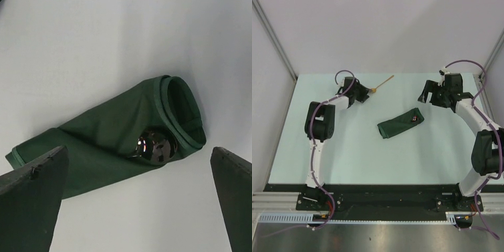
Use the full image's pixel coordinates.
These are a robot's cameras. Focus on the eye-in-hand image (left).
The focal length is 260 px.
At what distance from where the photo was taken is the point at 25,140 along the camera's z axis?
0.40 metres

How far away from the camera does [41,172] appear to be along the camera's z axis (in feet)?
0.37

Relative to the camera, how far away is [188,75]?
0.902 ft

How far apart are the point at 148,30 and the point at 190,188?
183 mm

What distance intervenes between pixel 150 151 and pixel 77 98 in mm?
129

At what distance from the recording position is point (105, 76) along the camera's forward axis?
323 millimetres

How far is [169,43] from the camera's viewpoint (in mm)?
282

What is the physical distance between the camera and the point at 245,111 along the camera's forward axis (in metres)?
0.25

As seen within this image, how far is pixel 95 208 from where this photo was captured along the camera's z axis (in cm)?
35.0

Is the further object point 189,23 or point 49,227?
point 189,23

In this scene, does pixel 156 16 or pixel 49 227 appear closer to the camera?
pixel 49 227

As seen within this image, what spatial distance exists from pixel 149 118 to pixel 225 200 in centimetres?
15.9

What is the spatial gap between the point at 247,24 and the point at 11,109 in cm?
34.2

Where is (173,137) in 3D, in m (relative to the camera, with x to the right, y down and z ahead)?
(0.048, 0.012, 0.265)

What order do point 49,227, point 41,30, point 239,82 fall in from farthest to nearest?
1. point 41,30
2. point 239,82
3. point 49,227

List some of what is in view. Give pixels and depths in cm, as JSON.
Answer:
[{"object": "narrow case", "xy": [112, 137], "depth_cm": 30.8}, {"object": "glossy black spoon", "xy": [155, 146], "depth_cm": 27.2}]

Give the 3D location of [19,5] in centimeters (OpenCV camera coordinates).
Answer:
(-15.3, -17.3, 37.9)

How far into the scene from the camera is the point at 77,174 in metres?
0.34
